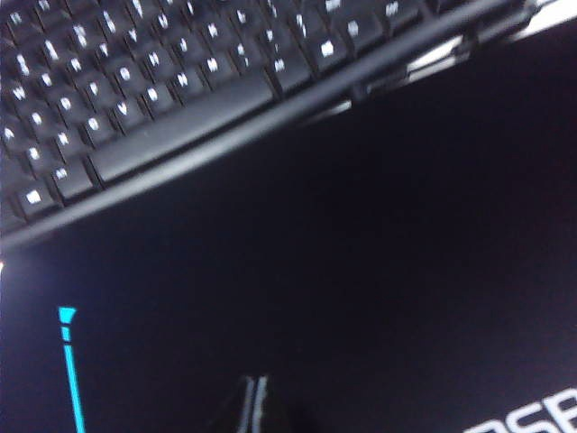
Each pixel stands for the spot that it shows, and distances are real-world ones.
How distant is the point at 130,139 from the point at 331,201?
4.73 inches

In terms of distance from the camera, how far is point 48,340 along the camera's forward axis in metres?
0.21

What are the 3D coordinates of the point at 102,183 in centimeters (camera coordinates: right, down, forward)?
(-10.7, -1.9, 22.6)

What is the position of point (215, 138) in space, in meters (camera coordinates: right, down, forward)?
(-0.044, -0.043, 0.224)

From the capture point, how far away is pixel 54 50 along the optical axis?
25.0cm

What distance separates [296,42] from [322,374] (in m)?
0.17

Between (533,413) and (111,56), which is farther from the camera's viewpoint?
(111,56)

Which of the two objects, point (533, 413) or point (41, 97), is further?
point (41, 97)

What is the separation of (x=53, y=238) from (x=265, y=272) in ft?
0.39

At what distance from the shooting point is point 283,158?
0.21 metres

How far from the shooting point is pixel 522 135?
7.97 inches

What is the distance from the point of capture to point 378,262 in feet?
0.64

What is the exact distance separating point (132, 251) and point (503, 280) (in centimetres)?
18.1

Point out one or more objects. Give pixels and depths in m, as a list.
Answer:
- keyboard (135, 82): 0.240 m

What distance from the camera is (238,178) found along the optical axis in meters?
0.21

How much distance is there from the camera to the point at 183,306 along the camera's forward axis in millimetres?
201

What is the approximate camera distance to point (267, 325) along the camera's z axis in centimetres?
19.3
